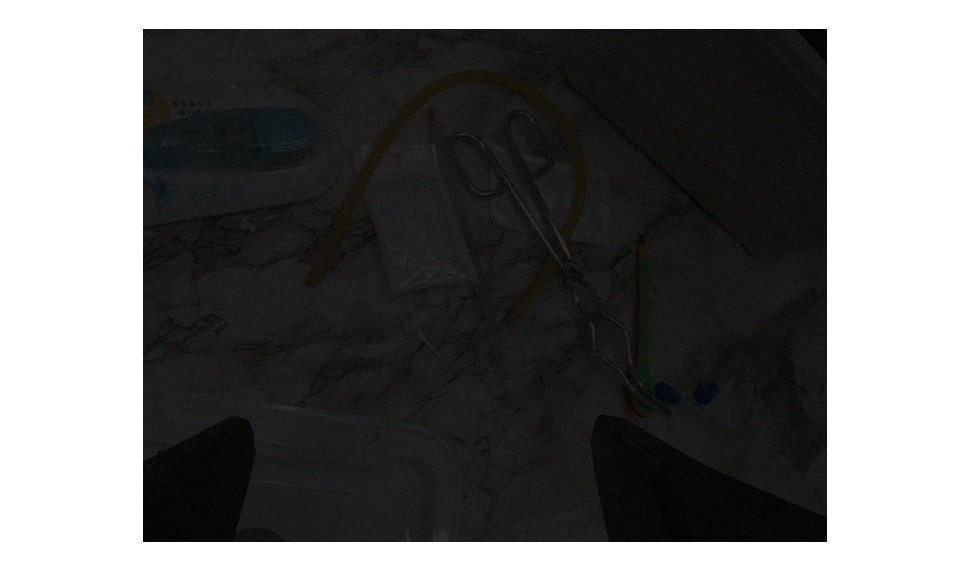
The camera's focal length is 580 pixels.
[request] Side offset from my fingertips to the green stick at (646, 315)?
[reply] 151 mm to the right
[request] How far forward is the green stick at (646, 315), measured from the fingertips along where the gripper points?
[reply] 216 mm
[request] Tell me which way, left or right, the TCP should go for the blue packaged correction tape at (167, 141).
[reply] left
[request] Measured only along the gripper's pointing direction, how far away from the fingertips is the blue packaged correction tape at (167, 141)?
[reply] 188 mm
